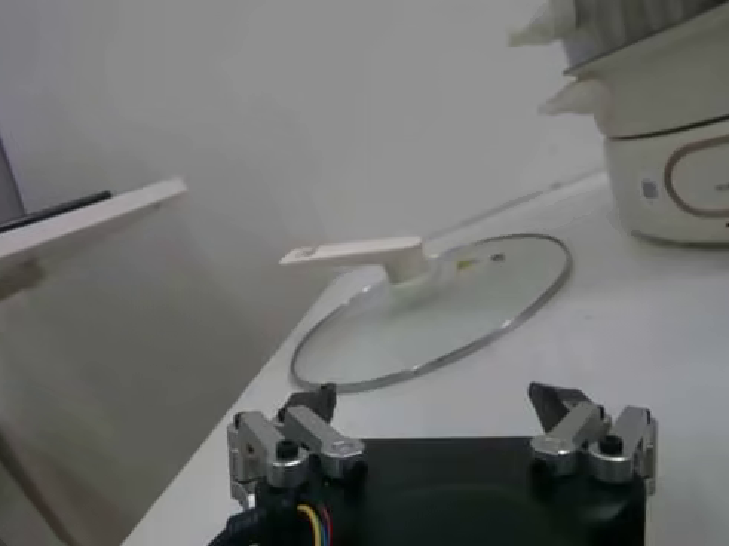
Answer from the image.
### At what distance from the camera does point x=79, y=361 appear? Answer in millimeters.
1025 mm

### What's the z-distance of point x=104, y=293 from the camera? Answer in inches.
37.5 in

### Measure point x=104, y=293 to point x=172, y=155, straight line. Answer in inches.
12.4 in

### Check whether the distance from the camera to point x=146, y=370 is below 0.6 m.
no

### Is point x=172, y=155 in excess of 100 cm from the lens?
no

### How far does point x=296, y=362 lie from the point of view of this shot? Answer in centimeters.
49.5 cm

